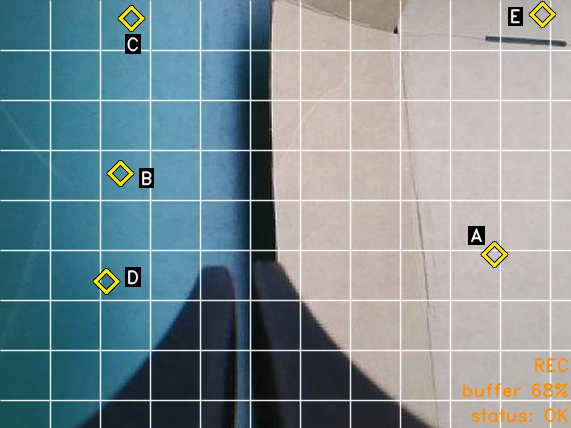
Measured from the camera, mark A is 15 inches away.
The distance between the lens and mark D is 12 inches.
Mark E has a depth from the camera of 16 inches.
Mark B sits 12 inches from the camera.
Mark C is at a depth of 13 inches.
